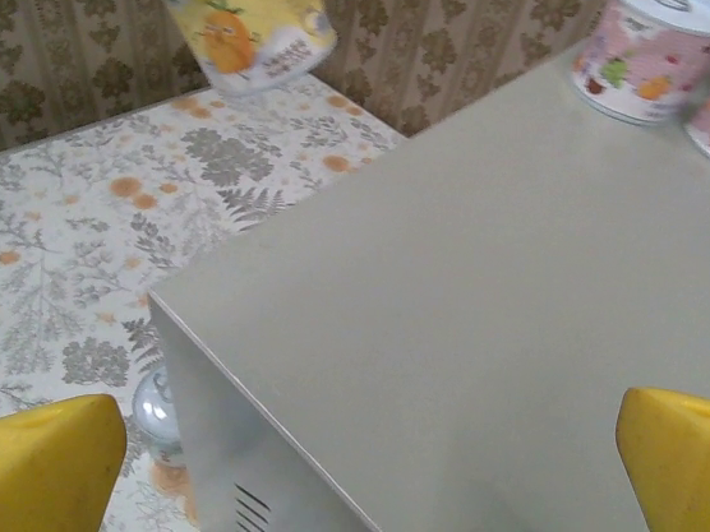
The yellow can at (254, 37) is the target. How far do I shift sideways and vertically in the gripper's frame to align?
left by 0.052 m, up by 0.053 m

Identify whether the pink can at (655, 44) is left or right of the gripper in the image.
right

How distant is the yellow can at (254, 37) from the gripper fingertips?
~0.197 m

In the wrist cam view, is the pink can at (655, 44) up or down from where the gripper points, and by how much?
up by 0.047 m

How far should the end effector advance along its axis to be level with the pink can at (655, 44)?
~0.225 m

